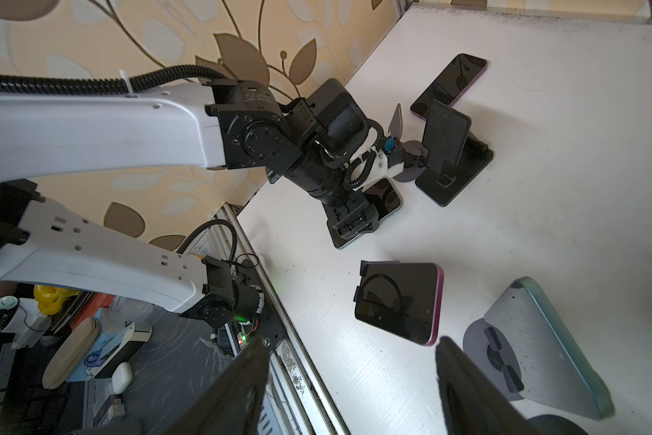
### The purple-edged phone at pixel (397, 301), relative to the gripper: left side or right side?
right

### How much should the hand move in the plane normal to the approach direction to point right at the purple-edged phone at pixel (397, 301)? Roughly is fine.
right 5 cm; down 11 cm

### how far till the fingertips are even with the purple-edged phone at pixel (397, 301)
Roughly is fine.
14 cm

